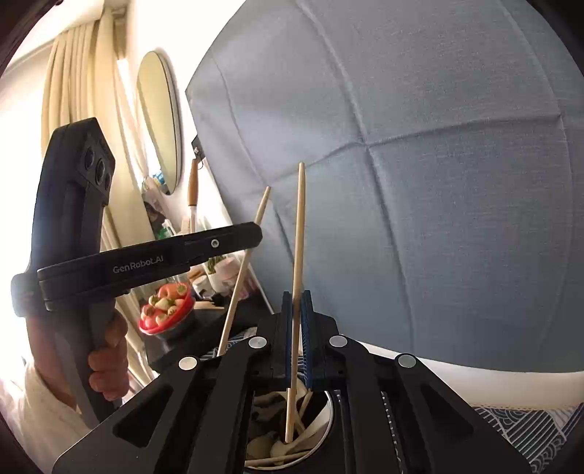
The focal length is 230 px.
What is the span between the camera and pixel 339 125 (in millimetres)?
210

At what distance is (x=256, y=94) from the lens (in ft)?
0.883

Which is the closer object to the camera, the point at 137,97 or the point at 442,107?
the point at 442,107

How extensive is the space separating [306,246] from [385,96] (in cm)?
23.8

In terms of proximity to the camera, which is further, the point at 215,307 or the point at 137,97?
the point at 137,97

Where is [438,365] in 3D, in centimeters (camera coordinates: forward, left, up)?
(24.0, -21.7, -18.1)

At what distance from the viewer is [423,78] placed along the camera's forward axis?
127mm

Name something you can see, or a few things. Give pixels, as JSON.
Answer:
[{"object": "round dark metal cup", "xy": [328, 419]}]

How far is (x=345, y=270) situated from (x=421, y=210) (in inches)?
5.70

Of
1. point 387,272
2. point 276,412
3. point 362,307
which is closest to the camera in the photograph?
point 276,412

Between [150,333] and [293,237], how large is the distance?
406mm

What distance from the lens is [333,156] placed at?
0.234 m

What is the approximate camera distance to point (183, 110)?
45.9 cm

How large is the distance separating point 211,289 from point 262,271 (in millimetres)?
216

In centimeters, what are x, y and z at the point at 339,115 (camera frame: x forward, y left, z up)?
(20.4, -5.0, 13.2)

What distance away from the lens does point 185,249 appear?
104mm

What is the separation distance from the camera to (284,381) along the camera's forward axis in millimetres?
66

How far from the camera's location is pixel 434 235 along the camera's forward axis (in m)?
0.188
